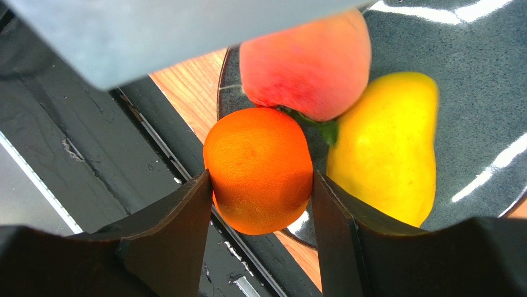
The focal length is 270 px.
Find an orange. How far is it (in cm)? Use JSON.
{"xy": [257, 159], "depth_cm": 12.8}
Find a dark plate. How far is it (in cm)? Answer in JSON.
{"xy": [453, 39], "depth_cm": 16.7}
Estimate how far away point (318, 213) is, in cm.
12.1
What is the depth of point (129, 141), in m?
0.237
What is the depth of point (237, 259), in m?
0.238
